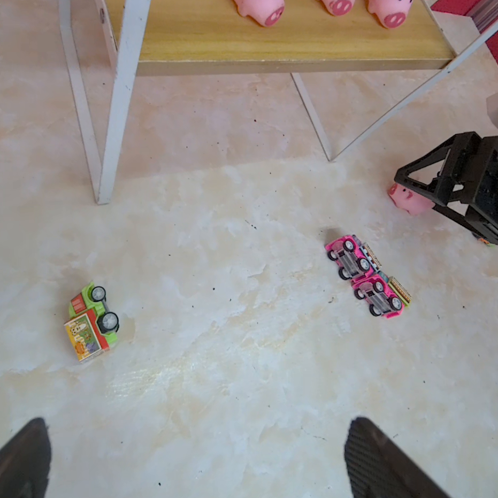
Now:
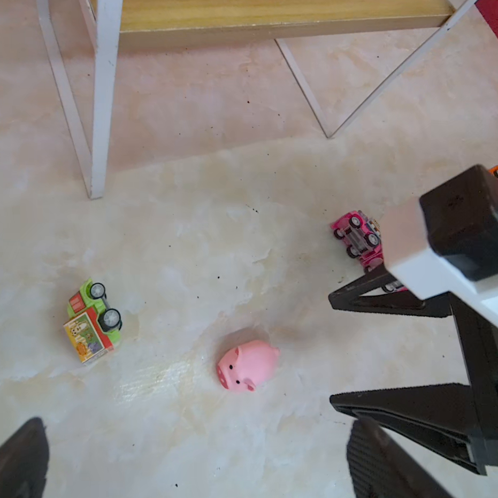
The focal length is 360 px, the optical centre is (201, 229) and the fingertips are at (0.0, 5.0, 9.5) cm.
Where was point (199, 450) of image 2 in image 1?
[183, 452]
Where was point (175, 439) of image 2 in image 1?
[161, 440]
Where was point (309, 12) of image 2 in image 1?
[316, 50]
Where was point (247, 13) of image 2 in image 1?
[257, 49]
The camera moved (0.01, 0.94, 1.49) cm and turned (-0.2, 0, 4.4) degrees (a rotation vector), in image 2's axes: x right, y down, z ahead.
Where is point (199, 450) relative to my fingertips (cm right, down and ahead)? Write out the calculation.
In image 1: (183, 452)
Lens distortion: small
Without the rotation = (183, 452) rotated by (0.2, 0, -4.4) degrees = (200, 451)
Parallax in x = 200 - 199 = 1 px, too small to triangulate
Depth by eye: about 26.6 cm
Right of the camera: about -0.2 cm
Down from the camera: about 15.4 cm
From the fingertips = (right, down, depth) - fingertips = (-0.2, 15.4, 26.6) - (0.0, 5.0, 9.5) = (-0.2, 10.4, 17.1) cm
Between the fingers? no
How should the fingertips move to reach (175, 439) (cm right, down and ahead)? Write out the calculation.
In image 1: (161, 440)
Lens distortion: small
Without the rotation = (161, 440) rotated by (0.2, 0, -4.4) degrees = (177, 441)
Parallax in x = 177 - 175 = 2 px, too small to triangulate
Depth by eye: about 26.5 cm
Right of the camera: about -1.9 cm
Down from the camera: about 14.5 cm
From the fingertips = (right, down, depth) - fingertips = (-1.9, 14.5, 26.5) - (0.0, 5.0, 9.5) = (-1.9, 9.5, 17.0) cm
Between the fingers? no
